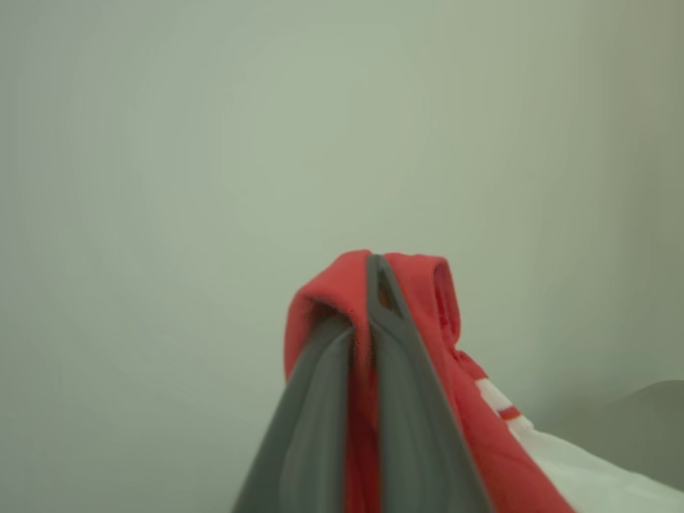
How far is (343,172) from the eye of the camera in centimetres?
64.8

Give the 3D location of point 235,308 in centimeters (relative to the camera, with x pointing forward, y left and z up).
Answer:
(62.0, 18.5, -9.1)

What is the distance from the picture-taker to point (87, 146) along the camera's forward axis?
522 millimetres

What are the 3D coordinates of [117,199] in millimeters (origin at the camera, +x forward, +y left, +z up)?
(542, 344, 87)

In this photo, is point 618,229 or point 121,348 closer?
point 121,348

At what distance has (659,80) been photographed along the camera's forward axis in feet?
2.801

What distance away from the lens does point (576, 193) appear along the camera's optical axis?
82.4cm

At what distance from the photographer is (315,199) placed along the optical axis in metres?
0.640

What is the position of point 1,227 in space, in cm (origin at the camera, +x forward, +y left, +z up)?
(50.0, 49.2, 4.2)

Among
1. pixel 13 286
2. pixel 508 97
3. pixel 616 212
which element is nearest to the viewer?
pixel 13 286

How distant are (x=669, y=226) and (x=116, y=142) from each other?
4.161 feet

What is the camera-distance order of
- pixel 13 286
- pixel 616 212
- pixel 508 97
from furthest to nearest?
pixel 616 212 → pixel 508 97 → pixel 13 286

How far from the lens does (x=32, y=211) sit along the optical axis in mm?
510

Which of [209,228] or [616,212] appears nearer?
[209,228]

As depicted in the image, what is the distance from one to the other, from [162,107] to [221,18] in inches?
6.77

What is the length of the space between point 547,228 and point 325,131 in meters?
0.551

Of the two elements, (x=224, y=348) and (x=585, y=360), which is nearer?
(x=224, y=348)

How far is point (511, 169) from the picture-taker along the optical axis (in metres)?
0.759

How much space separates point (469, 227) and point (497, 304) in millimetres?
189

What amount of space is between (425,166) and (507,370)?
50.9 cm

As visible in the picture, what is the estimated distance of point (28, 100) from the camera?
493 mm

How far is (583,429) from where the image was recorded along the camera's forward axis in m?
0.636

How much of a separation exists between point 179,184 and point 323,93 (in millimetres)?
288
